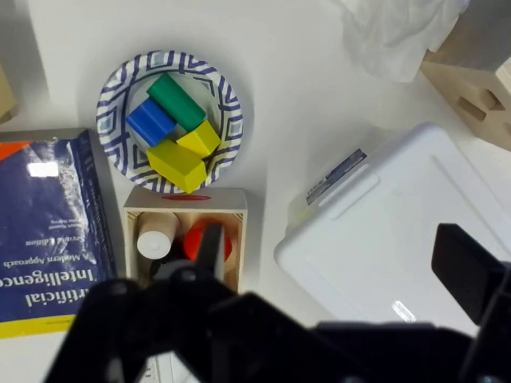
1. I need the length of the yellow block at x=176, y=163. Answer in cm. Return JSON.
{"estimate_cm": 6}
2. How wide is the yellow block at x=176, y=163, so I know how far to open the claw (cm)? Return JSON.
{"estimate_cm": 4}
